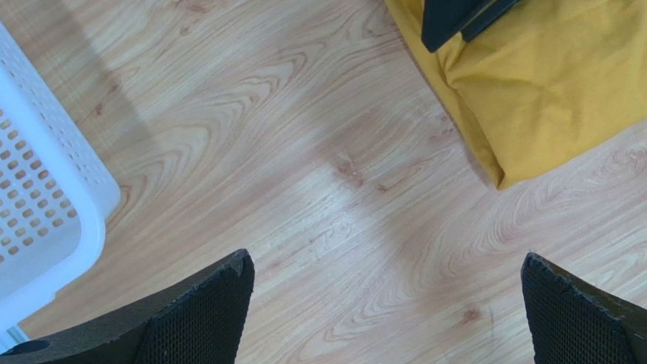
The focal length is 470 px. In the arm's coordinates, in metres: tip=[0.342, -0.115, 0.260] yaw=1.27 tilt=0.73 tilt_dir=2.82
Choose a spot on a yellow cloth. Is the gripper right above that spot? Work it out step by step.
Yellow cloth: at (615, 36)
Going straight down, the gripper lands at: (382, 183)
Gap right in the picture ≈ 0.179 m
Gap up in the picture ≈ 0.119 m
Picture right, in the arm's axes = (cos(yaw), sin(yaw)) = (cos(1.27), sin(1.27)) = (0.296, 0.955)
Picture up, in the arm's axes = (-sin(yaw), cos(yaw)) = (-0.955, 0.296)
Move = gap right × picture right + gap up × picture up = 0.179 × (0.296, 0.955) + 0.119 × (-0.955, 0.296) = (-0.061, 0.206) m
Target = tip + move = (0.342, -0.115) + (-0.061, 0.206) = (0.281, 0.091) m
Distance to move = √((-0.061)² + 0.206²) = 0.215 m
Lined up (within 0.02 m)? 0.215 ≥ 0.02, so no
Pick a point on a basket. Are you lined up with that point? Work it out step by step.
Basket: at (20, 187)
Going straight down, the gripper lands at: (382, 183)
Gap right in the picture ≈ -0.302 m
Gap up in the picture ≈ -0.006 m
Picture right, in the arm's axes = (cos(yaw), sin(yaw)) = (cos(1.27), sin(1.27)) = (0.296, 0.955)
Picture up, in the arm's axes = (-sin(yaw), cos(yaw)) = (-0.955, 0.296)
Move = gap right × picture right + gap up × picture up = -0.302 × (0.296, 0.955) + (-0.006) × (-0.955, 0.296) = (-0.084, -0.290) m
Target = tip + move = (0.342, -0.115) + (-0.084, -0.290) = (0.258, -0.405) m
Distance to move = √((-0.084)² + (-0.290)²) = 0.302 m
Lined up (within 0.02 m)? 0.302 ≥ 0.02, so no
